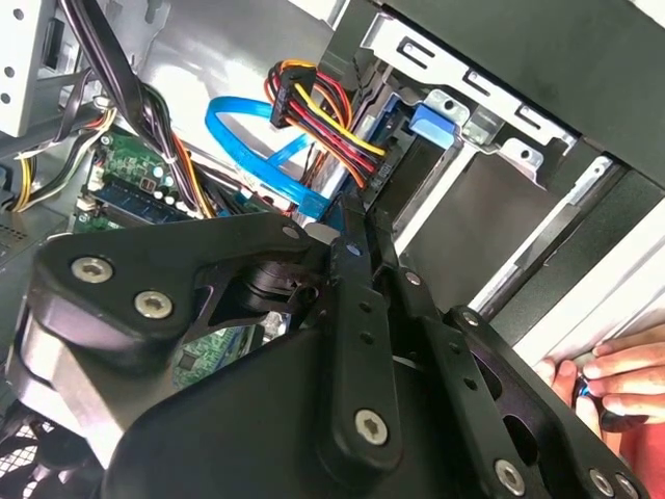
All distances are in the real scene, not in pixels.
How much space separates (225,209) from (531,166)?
0.613 ft

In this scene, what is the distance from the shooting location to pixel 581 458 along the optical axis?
8.5 cm

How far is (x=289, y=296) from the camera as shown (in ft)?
0.384

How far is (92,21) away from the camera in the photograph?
0.552 feet

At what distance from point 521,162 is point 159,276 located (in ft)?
0.459

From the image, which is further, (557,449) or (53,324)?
(557,449)

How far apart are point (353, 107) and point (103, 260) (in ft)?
0.637

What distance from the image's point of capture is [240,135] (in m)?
0.318

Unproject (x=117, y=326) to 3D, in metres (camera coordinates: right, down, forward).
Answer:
(-0.034, 0.013, 0.066)

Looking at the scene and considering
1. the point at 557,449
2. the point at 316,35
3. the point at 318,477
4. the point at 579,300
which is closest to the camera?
the point at 318,477

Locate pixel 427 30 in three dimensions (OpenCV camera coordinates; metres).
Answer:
(0.030, -0.066, 0.126)

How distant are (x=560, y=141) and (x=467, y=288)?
0.334 feet

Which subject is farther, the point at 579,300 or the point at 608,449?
the point at 579,300

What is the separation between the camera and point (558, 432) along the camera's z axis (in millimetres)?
92

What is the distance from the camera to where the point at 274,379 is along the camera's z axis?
7.5 cm

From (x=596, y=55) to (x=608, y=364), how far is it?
0.349 m

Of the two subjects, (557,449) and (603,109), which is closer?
(557,449)

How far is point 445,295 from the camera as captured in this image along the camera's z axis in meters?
0.250

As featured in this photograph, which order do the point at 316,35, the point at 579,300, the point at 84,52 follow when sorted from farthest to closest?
1. the point at 579,300
2. the point at 316,35
3. the point at 84,52

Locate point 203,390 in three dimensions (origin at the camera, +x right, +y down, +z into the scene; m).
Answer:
(-0.021, 0.024, 0.067)

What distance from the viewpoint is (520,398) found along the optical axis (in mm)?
103

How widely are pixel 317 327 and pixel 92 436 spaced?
0.155 ft

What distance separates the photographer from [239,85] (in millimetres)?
302
